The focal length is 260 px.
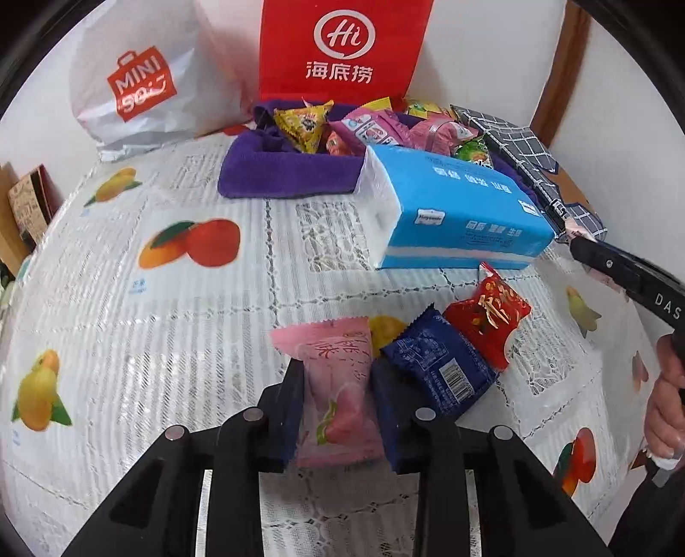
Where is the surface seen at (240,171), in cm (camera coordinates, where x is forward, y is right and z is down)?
(19.0, -8.0, -10.5)

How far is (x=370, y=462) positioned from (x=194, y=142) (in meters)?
0.389

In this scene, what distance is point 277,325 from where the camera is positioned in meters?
0.144

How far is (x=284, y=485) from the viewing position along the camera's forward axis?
0.095m

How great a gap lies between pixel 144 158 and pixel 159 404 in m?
0.320

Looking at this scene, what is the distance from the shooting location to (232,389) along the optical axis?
11.8cm

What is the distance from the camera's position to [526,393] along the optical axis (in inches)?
5.29

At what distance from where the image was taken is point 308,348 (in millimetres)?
115

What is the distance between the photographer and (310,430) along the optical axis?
0.099m

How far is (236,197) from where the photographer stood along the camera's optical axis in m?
0.203

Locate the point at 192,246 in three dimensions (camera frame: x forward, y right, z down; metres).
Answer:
(0.167, -0.105, -0.037)

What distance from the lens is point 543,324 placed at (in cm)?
17.3

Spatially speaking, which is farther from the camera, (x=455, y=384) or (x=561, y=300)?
(x=561, y=300)

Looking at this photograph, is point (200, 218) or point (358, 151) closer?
point (200, 218)

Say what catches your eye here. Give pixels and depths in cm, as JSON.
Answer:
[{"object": "blue tissue pack", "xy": [458, 214], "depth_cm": 14.1}, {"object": "dark blue foil packet", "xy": [437, 369], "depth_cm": 12.3}, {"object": "desk", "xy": [171, 326], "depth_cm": 13.2}, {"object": "red foil packet", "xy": [488, 321], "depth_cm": 14.4}, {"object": "soft pink peach-print snack packet", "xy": [338, 399], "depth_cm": 10.3}]

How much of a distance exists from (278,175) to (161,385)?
173 millimetres

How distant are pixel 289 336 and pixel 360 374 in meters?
0.038
